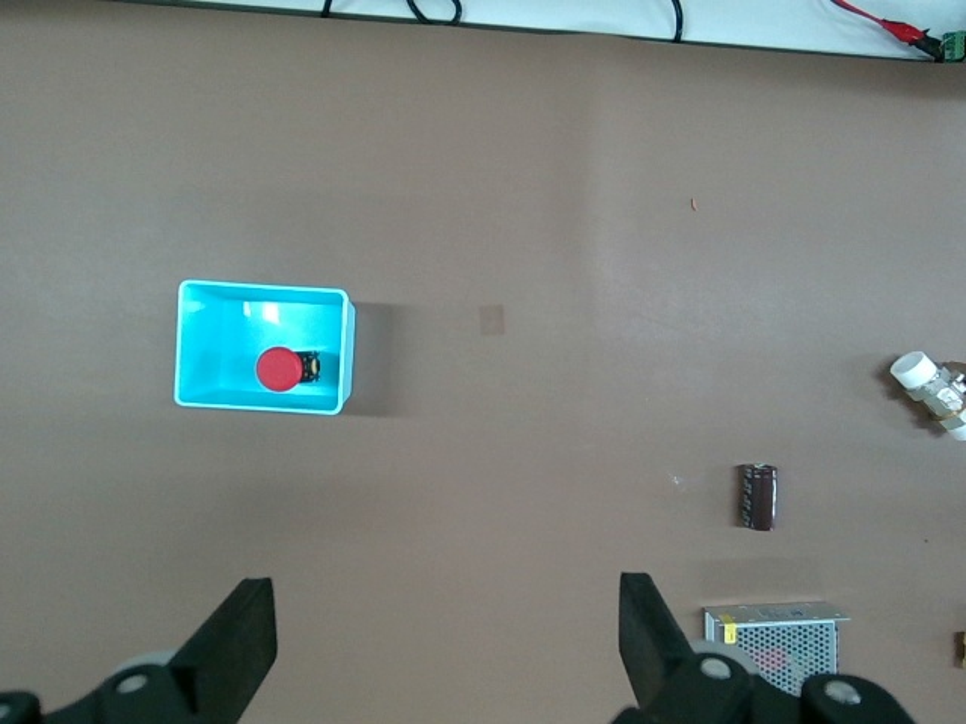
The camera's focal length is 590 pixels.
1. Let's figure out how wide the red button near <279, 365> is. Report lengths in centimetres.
Roughly 3.8 cm
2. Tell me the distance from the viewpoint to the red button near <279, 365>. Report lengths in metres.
Roughly 0.493 m
